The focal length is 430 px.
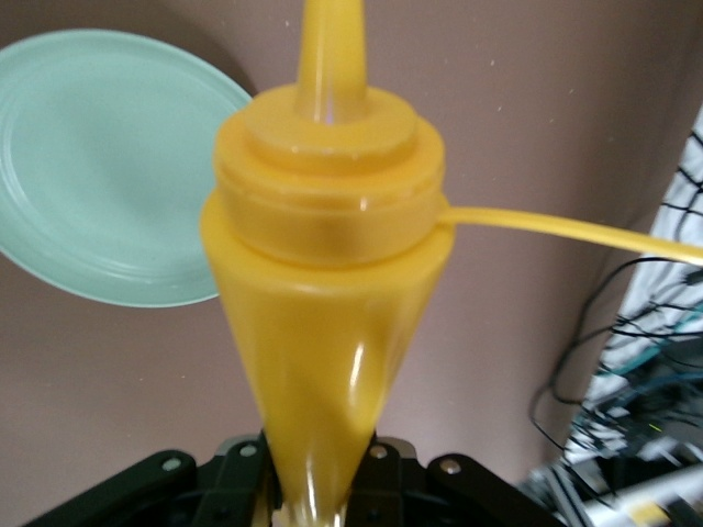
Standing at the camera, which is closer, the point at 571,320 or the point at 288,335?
the point at 288,335

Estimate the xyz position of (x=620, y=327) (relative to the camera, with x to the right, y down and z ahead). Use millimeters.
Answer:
(372, 87, 590)

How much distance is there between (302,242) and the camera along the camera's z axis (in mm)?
67

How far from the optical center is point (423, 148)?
0.320 m

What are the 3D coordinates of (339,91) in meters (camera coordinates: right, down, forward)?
(-0.002, -0.027, 0.065)

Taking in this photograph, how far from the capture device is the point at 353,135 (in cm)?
6.6

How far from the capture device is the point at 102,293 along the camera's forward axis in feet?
1.057

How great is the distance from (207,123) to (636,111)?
1.141 ft

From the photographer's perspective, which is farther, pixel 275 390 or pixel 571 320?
pixel 571 320

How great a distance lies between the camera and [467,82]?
0.307m

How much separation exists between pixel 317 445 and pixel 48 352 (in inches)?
15.52

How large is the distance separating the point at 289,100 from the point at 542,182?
36.3cm

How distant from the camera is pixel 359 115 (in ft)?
0.222

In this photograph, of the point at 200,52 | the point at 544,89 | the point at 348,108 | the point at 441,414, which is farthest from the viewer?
the point at 441,414

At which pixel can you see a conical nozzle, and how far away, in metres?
(333,64), 0.063 metres

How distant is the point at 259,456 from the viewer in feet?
0.378

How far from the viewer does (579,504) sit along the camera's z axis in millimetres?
844
